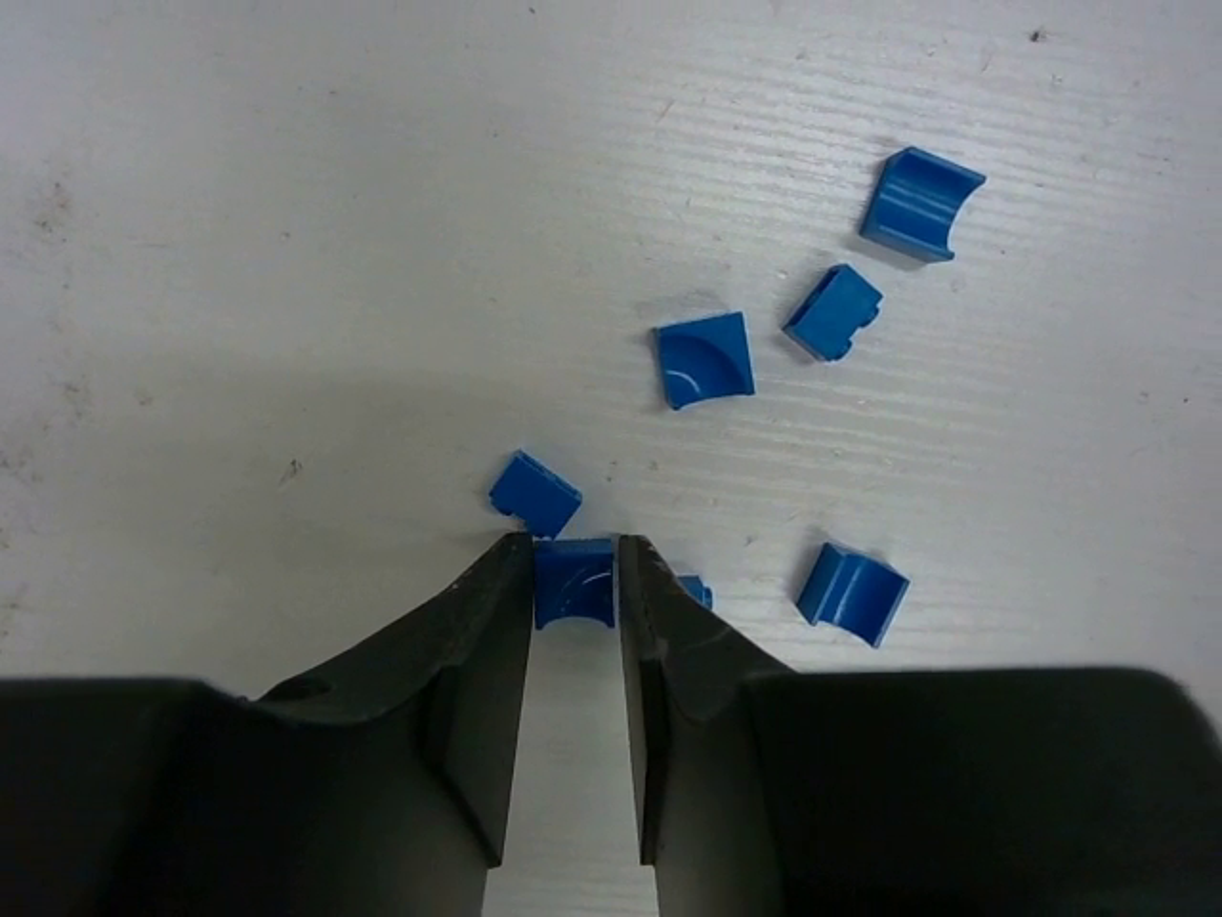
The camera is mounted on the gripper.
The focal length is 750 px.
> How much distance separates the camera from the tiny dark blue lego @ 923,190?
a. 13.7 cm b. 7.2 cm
a. 13.7 cm
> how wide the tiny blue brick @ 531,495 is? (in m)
0.015 m
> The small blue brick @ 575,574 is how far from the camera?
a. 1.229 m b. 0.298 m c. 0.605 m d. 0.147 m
d. 0.147 m
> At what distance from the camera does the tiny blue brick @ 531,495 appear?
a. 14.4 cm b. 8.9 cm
a. 14.4 cm
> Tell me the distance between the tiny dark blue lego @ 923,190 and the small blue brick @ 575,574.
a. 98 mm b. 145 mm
a. 98 mm
